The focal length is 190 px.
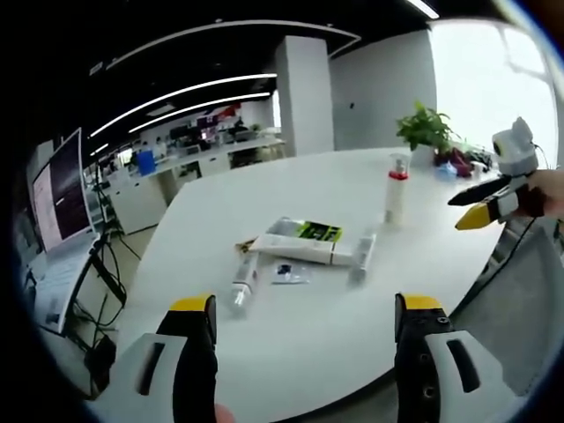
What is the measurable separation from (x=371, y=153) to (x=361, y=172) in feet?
1.625

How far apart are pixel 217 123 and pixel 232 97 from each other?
1.098 metres

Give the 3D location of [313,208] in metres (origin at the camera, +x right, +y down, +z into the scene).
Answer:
(0.036, -0.025, 0.518)

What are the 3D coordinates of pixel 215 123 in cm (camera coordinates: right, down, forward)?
(-227.4, -249.8, 415.8)

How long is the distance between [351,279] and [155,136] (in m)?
6.200

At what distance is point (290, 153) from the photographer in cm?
294.1

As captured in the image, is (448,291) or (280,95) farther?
(280,95)

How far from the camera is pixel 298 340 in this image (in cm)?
20.2

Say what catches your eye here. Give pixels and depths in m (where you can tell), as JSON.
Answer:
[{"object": "white table", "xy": [300, 352], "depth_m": 0.185}, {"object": "small sachet", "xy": [287, 272], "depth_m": 0.311}, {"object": "silver tube", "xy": [359, 256], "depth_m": 0.291}, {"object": "potted plant", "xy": [426, 129], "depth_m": 0.751}, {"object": "red collar", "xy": [399, 175], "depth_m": 0.336}, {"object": "clear tube", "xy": [241, 284]}]

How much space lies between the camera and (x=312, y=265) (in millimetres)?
323

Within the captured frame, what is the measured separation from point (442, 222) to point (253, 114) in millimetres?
5762

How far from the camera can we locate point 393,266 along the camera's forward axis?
29.6 cm

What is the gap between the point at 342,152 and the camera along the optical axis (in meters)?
1.247

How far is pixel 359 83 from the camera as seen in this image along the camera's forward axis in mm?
2480

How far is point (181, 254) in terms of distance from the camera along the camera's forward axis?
374 millimetres

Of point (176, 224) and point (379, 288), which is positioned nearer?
point (379, 288)

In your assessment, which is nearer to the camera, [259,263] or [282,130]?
[259,263]

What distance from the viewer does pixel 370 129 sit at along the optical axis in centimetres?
269.7
